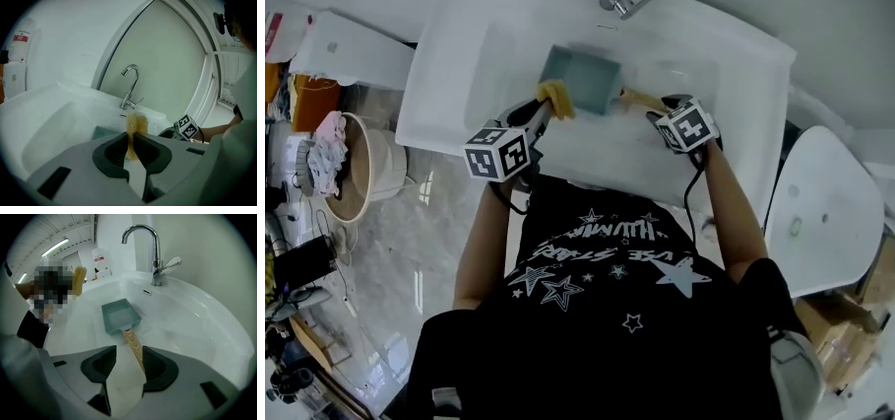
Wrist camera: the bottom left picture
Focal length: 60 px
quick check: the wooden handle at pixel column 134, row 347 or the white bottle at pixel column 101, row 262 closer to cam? the wooden handle
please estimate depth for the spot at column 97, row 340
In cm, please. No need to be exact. approx. 24 centimeters
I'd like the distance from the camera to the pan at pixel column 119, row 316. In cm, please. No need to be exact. approx. 32 centimeters
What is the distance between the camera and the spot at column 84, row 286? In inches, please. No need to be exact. approx. 17 inches
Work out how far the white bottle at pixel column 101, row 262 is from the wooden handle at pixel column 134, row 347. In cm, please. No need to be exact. approx. 152 centimeters
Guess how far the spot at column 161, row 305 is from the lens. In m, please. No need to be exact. approx. 0.21 meters
